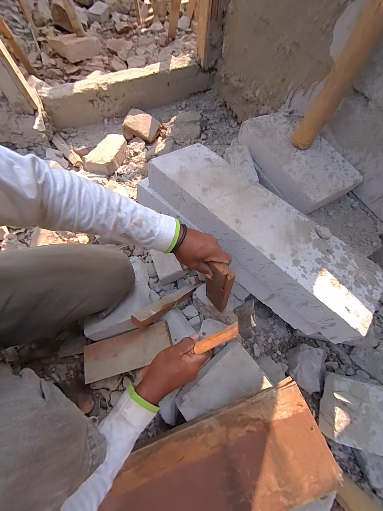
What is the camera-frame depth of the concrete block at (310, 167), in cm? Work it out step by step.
Edge pixels: (253, 117), (336, 199)
Physical size parallel to the image plane ~ 39.8 cm
Apparent size = sqrt((336 - 253)**2 + (199 - 117)**2) = 117 px
Focal length ~ 200 px
Distance = focal length * physical size / apparent size = 200 * 39.8 / 117 = 68.0 cm
